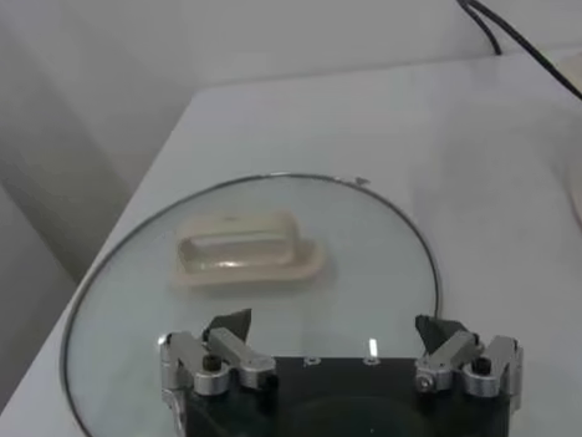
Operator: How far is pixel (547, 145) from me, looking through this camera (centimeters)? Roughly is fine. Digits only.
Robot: 40
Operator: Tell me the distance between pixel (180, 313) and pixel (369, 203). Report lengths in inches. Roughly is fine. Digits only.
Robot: 7
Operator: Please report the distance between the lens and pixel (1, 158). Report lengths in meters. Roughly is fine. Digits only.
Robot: 0.74
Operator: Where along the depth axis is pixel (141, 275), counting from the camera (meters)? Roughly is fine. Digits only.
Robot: 0.35
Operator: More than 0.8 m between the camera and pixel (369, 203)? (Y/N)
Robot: N.
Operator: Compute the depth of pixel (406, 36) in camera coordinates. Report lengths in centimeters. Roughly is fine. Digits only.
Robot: 57
